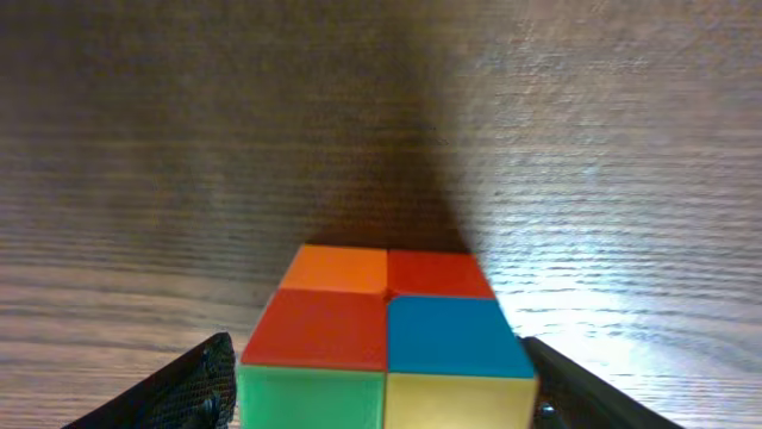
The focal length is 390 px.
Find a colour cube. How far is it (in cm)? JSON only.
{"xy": [385, 350], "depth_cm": 6.9}
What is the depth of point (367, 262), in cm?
10.2
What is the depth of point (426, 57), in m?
0.096
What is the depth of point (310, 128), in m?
0.102
